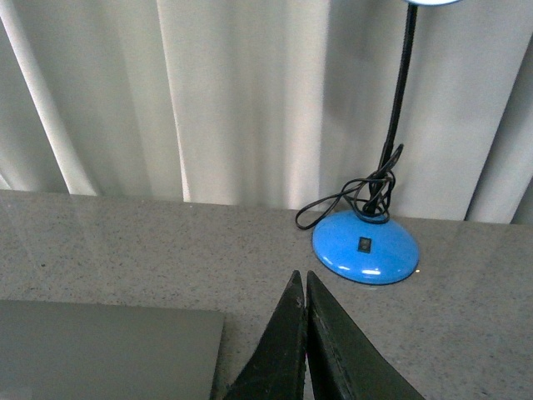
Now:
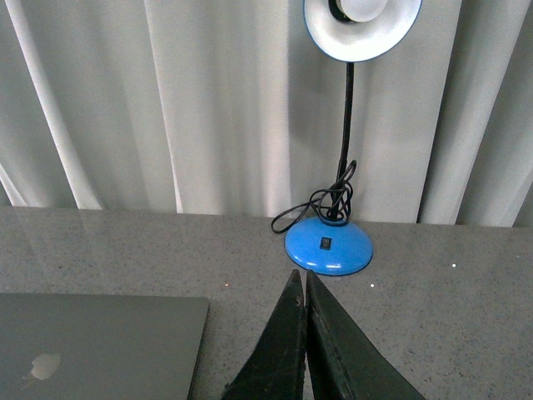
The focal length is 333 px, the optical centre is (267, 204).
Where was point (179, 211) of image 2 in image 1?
[186, 199]
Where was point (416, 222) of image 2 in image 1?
[464, 220]
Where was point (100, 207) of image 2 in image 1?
[94, 193]
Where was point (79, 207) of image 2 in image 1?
[70, 191]
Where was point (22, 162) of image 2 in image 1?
[2, 139]
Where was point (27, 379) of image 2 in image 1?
out of view
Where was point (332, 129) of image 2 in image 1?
[374, 106]
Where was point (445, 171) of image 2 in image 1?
[508, 160]
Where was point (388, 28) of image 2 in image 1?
out of view
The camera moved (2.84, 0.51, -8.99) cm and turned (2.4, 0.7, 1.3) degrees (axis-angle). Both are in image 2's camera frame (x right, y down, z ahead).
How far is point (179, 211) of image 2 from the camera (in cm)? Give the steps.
Match in image 1: (186, 199)
Lens distortion: small
Corrected for the turn = (186, 199) rotated by (-2.4, -0.7, -1.3) degrees = (182, 215)
Disparity in y = 215 - 211 = 4 px, too small to triangulate
Depth ~ 62.3 cm
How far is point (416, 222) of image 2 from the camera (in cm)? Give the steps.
Match in image 1: (464, 220)
Lens distortion: small
Corrected for the turn = (464, 220) rotated by (-2.4, -0.7, -1.3) degrees = (460, 229)
Disparity in x = 460 - 416 = 44 px
Pixels from centre = 460 - 267 = 193 px
Depth = (focal length * move right - pixels from centre * move ahead) / disparity = (333 * 2.84 - 193 * (-8.99)) / 44 = (945.72 - (-1735.07)) / 44 = 2680.79 / 44 = 60.9 cm
